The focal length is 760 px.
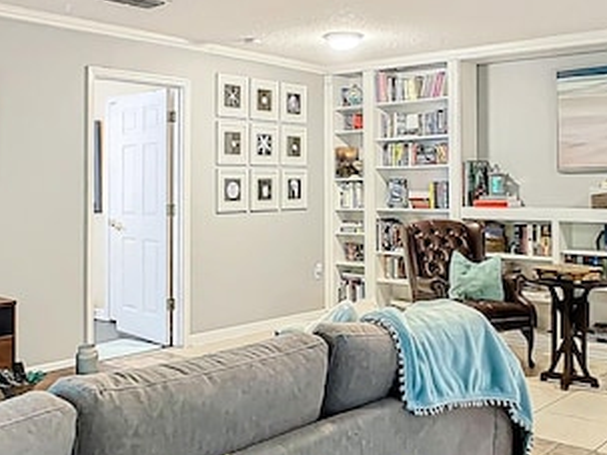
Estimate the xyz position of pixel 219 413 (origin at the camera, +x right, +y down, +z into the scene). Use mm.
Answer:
(-177, 385, 1587)

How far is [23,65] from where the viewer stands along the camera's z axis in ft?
15.6

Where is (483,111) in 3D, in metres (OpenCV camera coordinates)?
(1.54, -1.01, 6.55)

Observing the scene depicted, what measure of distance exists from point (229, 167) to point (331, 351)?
433cm

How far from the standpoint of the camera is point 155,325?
598cm

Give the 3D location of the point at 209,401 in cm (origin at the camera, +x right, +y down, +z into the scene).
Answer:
(-20, 36, 157)

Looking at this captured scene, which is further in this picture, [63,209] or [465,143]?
[465,143]

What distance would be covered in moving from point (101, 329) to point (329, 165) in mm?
2542

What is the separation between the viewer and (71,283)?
5095 millimetres

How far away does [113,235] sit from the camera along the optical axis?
6.51 meters

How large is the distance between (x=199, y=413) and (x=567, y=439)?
9.46ft

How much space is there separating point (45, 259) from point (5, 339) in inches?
31.0

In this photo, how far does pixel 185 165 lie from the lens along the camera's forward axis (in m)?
5.81

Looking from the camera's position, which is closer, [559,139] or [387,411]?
[387,411]

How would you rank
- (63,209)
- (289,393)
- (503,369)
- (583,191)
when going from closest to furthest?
(289,393), (503,369), (63,209), (583,191)

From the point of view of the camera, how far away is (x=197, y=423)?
1.54 m

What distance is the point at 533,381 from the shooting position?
5.04 meters

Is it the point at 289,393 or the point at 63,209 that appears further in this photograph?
the point at 63,209

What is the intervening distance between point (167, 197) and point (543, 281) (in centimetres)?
282

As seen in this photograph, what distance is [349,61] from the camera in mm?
6722

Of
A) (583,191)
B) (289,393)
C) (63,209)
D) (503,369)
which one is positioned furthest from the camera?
(583,191)

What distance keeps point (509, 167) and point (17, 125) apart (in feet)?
12.9

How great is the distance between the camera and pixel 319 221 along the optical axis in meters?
7.08
